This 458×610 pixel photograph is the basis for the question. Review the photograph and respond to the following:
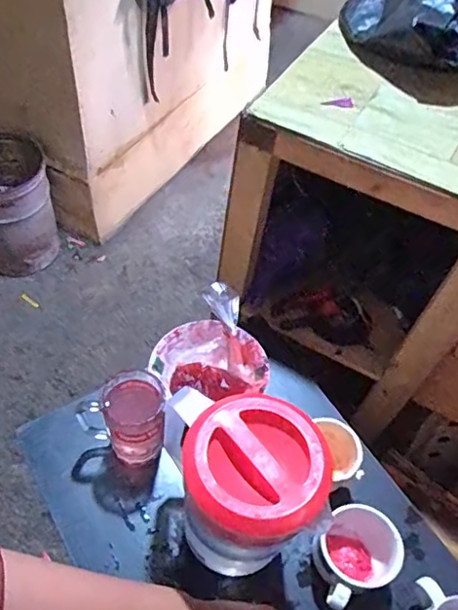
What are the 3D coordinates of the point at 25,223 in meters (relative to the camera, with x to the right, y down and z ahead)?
(-0.653, -0.256, 1.719)

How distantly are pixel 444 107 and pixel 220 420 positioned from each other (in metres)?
0.467

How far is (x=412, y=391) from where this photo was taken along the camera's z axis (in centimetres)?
84.9

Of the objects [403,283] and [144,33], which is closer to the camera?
[403,283]

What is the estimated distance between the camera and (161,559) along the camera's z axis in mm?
625

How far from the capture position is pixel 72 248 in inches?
76.43

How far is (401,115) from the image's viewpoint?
67.6cm

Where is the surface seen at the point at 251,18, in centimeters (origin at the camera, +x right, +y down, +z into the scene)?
(6.7, -100.0, 206.0)

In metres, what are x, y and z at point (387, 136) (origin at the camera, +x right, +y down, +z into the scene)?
(0.170, -0.181, 0.646)

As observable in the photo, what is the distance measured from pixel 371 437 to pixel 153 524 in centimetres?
45.2

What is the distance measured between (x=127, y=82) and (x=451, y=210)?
4.369ft

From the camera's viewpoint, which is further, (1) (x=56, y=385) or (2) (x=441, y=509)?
(1) (x=56, y=385)

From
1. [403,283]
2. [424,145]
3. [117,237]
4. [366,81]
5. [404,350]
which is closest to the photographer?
[424,145]

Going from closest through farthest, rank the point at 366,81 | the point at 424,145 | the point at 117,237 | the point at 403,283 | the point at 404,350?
the point at 424,145 < the point at 366,81 < the point at 404,350 < the point at 403,283 < the point at 117,237

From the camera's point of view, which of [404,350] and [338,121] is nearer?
[338,121]

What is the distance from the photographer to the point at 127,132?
1830mm

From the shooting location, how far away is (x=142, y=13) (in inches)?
63.13

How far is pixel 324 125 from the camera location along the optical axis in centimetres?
65.0

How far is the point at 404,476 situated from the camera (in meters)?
0.830

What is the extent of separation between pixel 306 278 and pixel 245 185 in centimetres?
24.6

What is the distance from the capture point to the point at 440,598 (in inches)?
22.58

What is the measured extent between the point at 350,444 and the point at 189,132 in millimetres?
1785

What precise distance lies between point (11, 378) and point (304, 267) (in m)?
1.121
